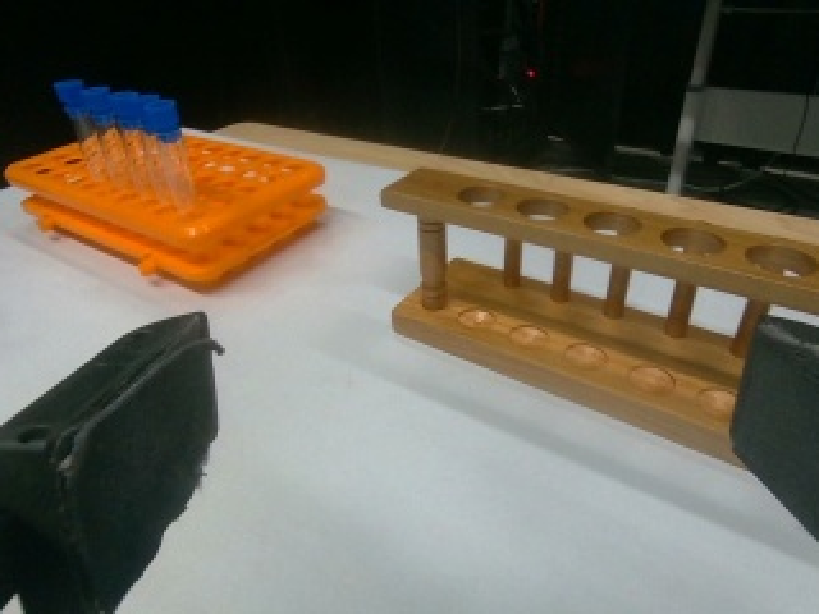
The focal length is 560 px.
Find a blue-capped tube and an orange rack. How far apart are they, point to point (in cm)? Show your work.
Blue-capped tube: at (159, 113), depth ≈ 29.8 cm
Orange rack: at (257, 203), depth ≈ 35.9 cm
Offset across the image ≈ 5.2 cm
Depth offset = 35.9 - 29.8 = 6.1 cm
Distance = √(offset across the image² + depth offset²) = √(5.2² + 6.1²) = 8.0 cm
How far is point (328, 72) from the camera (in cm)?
159.7
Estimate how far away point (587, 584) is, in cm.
18.9
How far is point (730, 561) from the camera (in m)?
0.192
